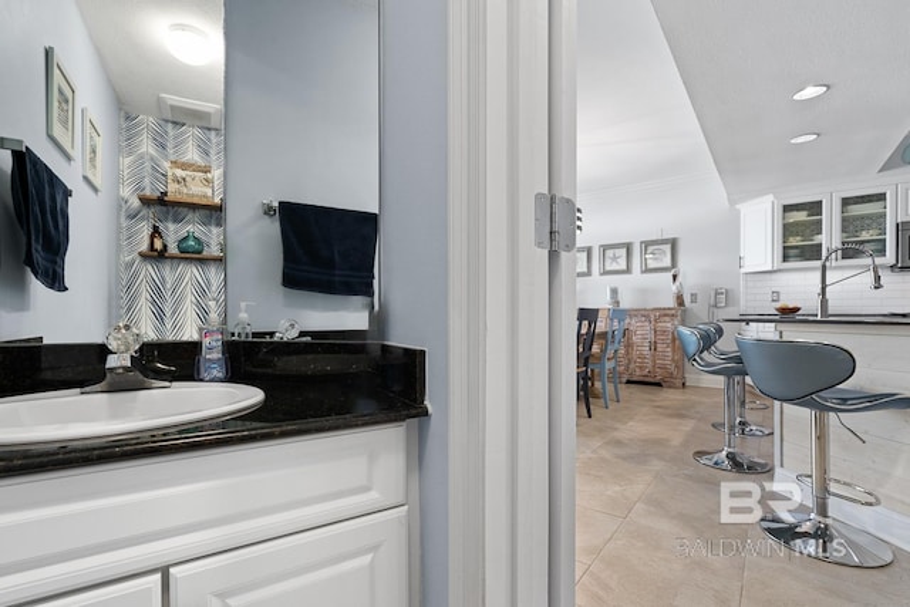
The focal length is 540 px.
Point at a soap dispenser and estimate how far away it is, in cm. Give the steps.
Position in the image: (212, 348)
Edge pixels: (212, 302), (212, 380)
Apparent span = 380 - 302 = 78 px
Real span ≈ 20.6 cm
Depth = focal length · real span / apparent span = 540 · 20.6 / 78 = 142.6 cm
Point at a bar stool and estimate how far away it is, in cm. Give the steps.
Position in the image: (731, 391)
Edge pixels: (698, 327), (741, 472)
Apparent span = √((741 - 698)² + (472 - 327)²) = 151 px
Real span ≈ 85.4 cm
Depth = focal length · real span / apparent span = 540 · 85.4 / 151 = 305.4 cm
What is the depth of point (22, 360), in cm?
129.1
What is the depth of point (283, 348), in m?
1.50
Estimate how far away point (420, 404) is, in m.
1.21
